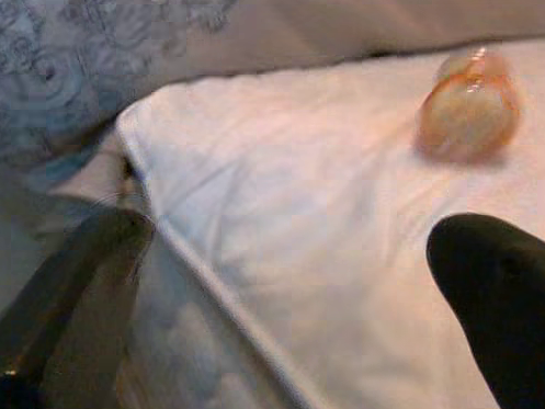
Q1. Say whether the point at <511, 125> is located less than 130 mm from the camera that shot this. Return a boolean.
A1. False

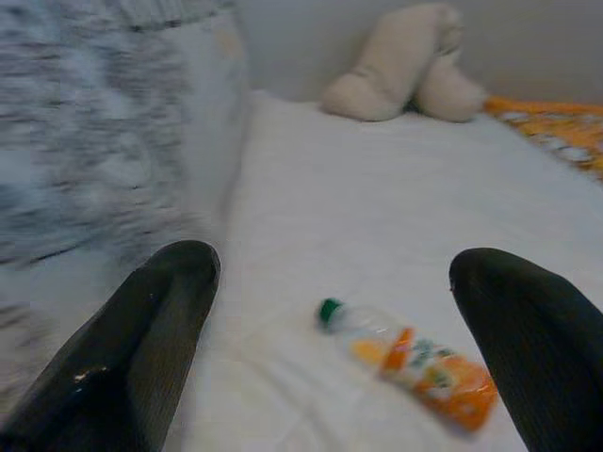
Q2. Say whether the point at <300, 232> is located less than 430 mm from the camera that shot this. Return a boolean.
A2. False

